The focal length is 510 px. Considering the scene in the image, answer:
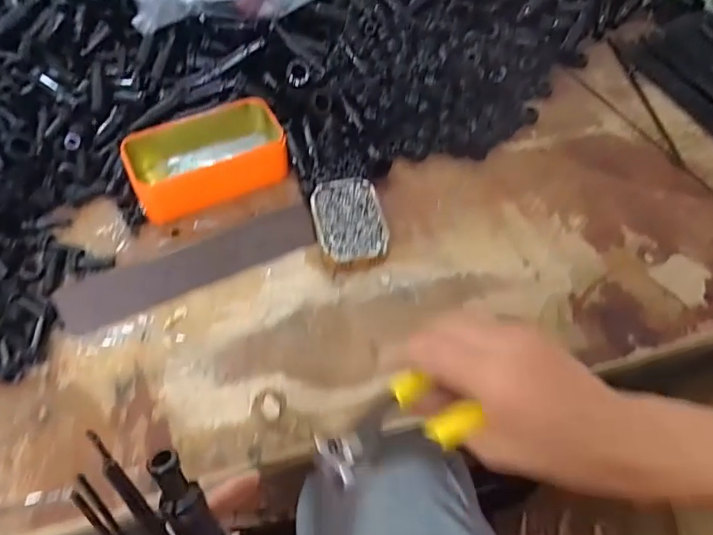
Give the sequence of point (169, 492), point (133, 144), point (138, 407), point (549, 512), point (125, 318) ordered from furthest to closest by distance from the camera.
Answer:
point (549, 512), point (133, 144), point (125, 318), point (138, 407), point (169, 492)

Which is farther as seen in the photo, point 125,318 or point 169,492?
point 125,318

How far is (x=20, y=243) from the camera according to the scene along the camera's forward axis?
431 mm

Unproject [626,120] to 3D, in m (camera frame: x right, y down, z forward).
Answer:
(0.278, -0.152, 0.541)

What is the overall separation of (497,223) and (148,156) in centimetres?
33.4

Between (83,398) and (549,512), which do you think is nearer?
(83,398)

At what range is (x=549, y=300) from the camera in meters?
0.43

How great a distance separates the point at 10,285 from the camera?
40.7cm

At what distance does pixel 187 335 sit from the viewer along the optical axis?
40.5cm

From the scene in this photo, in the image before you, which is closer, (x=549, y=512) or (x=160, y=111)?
(x=160, y=111)

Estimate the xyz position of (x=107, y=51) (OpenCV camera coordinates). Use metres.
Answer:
(-0.284, -0.247, 0.567)

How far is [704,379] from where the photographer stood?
0.54 m

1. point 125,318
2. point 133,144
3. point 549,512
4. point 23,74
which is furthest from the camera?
point 549,512

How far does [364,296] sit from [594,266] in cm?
20.2

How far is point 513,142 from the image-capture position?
1.756ft

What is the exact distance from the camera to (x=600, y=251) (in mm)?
461

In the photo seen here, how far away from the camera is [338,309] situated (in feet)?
1.40

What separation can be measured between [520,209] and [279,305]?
0.796 feet

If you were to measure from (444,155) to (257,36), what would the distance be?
23.4cm

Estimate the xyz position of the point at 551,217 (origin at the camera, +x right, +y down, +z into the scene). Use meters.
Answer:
(0.180, -0.046, 0.482)

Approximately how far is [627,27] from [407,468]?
57.4 centimetres

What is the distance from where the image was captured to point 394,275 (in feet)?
1.46

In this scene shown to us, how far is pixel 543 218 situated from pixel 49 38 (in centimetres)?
55.6
